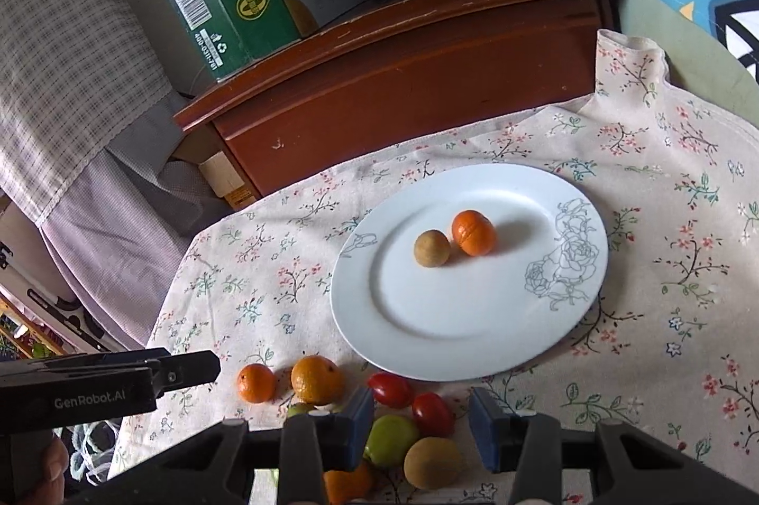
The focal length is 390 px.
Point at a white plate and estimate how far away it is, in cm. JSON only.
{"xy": [423, 312], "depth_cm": 26.6}
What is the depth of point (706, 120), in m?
0.192
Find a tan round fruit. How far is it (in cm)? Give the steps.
Position in the image: (432, 249)
Edge pixels: (413, 248), (450, 248)
Size in the image = 450 - 413 = 37 px
Real size ~ 2.6 cm
Depth = focal length * real size / size in the image = 390 * 2.6 / 37 = 27.4 cm
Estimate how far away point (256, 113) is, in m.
0.364
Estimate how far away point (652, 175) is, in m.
0.268
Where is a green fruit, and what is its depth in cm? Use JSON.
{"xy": [392, 441], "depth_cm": 19.7}
